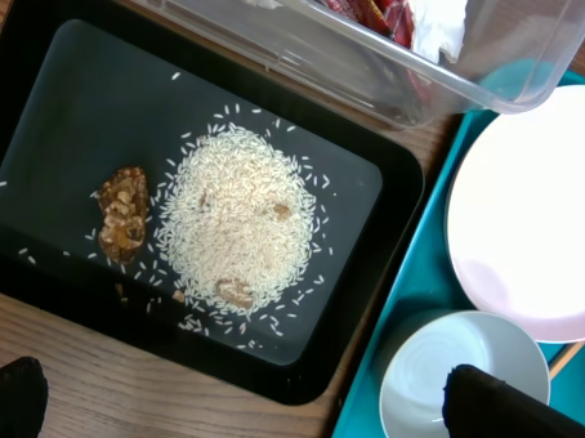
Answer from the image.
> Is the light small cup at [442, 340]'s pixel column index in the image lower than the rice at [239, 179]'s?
no
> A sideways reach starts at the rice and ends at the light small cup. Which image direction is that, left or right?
right
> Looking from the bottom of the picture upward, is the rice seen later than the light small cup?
yes
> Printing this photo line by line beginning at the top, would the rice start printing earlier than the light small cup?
yes
